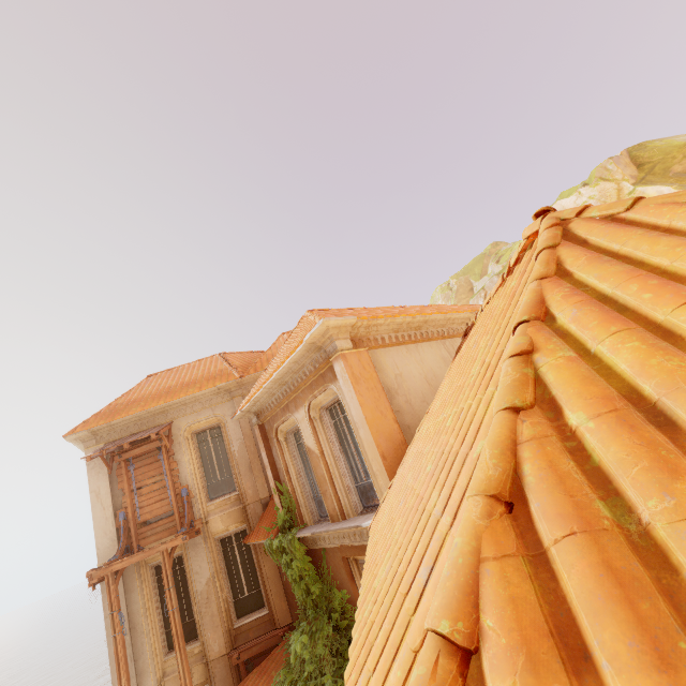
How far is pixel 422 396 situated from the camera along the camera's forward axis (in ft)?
27.2

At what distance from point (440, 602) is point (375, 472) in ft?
19.8

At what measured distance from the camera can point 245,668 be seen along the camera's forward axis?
35.2 feet

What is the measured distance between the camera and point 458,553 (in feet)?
3.59

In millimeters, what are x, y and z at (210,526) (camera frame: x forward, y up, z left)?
(12062, -6465, 4655)

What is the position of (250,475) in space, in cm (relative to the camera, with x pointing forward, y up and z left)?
(1258, -485, 340)

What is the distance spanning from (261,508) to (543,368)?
12716 millimetres

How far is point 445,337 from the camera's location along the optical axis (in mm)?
9891

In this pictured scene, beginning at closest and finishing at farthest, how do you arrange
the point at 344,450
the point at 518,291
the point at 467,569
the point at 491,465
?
the point at 467,569 → the point at 491,465 → the point at 518,291 → the point at 344,450

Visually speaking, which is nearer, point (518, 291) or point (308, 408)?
point (518, 291)

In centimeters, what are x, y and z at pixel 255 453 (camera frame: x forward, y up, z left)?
(1276, -413, 325)

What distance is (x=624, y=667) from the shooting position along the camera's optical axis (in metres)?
0.73

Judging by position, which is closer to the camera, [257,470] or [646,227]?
[646,227]

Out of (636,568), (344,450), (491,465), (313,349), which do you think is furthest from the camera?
(344,450)

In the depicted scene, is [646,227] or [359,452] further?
[359,452]

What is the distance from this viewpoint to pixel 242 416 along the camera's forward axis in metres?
11.4

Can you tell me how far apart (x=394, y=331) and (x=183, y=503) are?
961 cm

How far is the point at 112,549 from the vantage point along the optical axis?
11.4m

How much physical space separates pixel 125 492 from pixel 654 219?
14.9 meters

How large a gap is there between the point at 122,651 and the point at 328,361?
9.99 metres

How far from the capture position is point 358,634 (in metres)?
2.35

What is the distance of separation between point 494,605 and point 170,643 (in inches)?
583

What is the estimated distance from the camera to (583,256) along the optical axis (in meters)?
2.10
